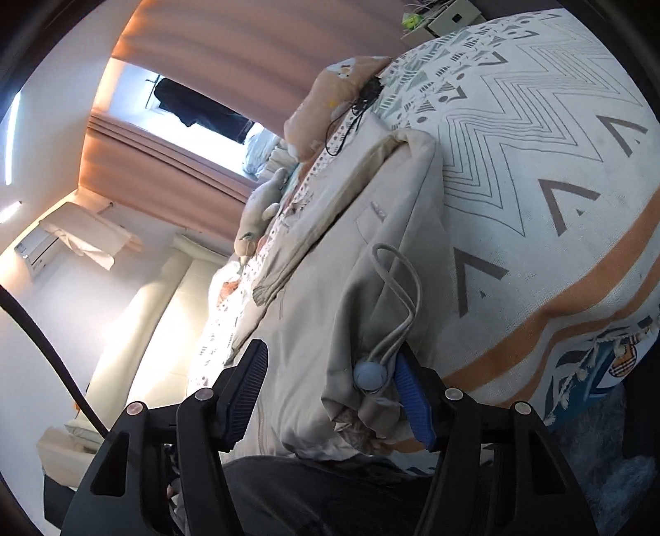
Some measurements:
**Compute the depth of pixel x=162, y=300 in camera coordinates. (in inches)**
Close to 62.9 in.

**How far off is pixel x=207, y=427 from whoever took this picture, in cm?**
It's 6.2 cm away.

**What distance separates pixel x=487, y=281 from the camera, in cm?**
12.9 cm.

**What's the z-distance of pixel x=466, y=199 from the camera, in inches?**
It's roughly 6.6 in from the lens.

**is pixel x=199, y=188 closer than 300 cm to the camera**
yes

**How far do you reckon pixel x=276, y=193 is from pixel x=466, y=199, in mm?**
Around 1398 mm.

